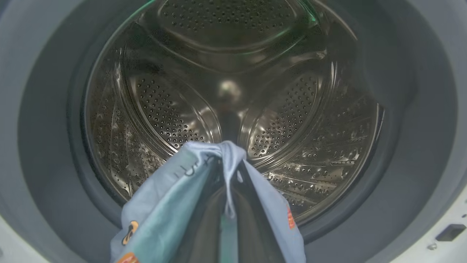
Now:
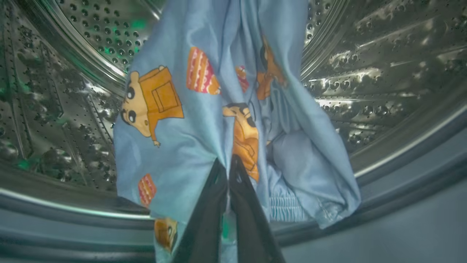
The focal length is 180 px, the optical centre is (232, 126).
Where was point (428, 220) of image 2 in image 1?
[321, 244]
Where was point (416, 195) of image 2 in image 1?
[318, 233]
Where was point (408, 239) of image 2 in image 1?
[312, 254]
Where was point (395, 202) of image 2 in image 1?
[309, 236]
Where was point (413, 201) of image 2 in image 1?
[316, 235]
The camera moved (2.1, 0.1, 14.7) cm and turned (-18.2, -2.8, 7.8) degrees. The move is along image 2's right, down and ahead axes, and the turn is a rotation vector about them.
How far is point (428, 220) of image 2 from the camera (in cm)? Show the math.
Same point in image 1: (321, 244)
Lens distortion: too large to triangulate
Depth ≈ 9.6 cm
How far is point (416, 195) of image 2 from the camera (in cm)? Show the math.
Same point in image 1: (318, 233)
Lens distortion: too large to triangulate
Depth ≈ 10.6 cm
